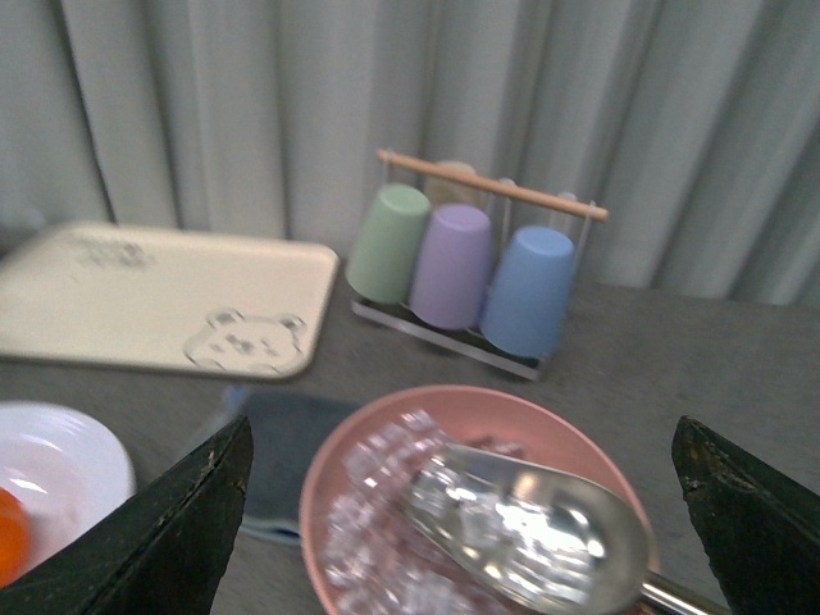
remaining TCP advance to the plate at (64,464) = 8 inches.
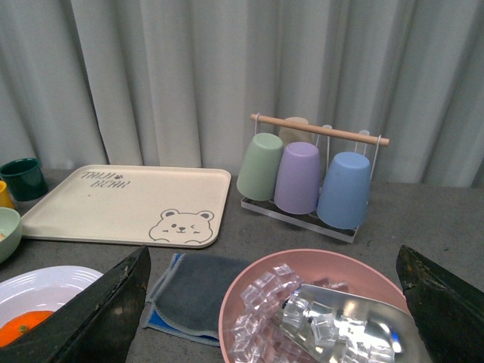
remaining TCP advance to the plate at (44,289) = 8 inches.
